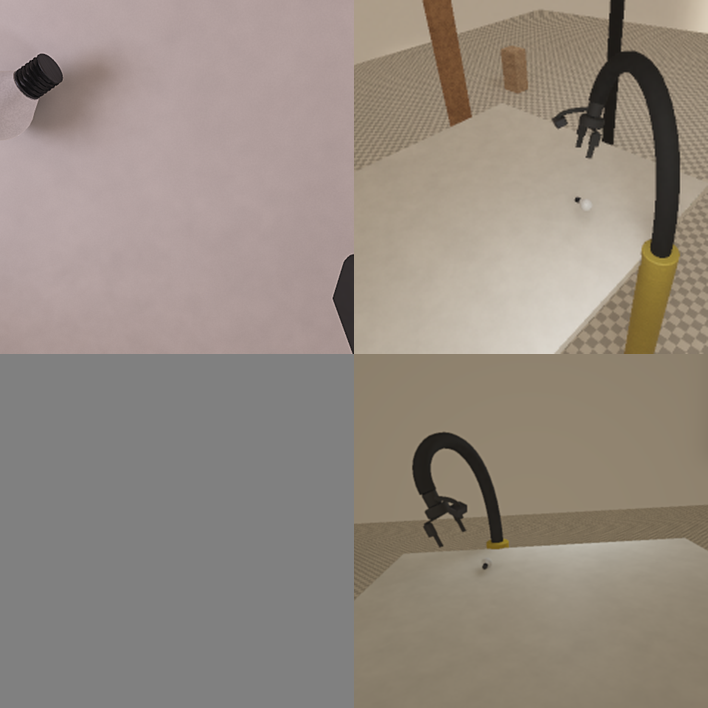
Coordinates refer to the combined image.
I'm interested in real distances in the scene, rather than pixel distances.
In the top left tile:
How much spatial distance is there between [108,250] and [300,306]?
117 millimetres

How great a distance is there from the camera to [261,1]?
19.3 cm

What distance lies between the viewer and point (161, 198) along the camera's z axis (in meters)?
0.237

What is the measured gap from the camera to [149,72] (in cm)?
21.5

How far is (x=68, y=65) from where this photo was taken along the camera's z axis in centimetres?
22.3

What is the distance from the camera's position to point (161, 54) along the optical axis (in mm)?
211

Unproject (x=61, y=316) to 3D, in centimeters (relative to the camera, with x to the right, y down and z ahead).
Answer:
(-7.8, 9.3, 28.1)

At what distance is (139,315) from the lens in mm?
267

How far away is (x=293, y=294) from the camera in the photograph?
0.783ft

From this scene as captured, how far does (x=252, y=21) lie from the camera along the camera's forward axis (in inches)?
7.75

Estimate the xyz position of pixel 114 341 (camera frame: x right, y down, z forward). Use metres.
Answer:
(-0.042, 0.109, 0.278)

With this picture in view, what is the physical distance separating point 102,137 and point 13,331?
161 millimetres

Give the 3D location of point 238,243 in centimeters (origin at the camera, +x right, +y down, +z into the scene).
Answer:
(3.5, 3.8, 23.6)

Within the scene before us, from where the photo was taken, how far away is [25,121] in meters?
0.216
